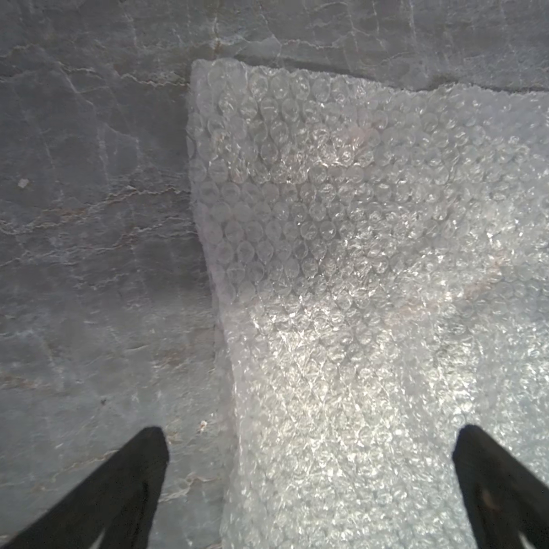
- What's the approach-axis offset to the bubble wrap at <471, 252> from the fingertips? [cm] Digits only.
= 10.9
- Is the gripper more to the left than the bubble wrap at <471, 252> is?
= yep
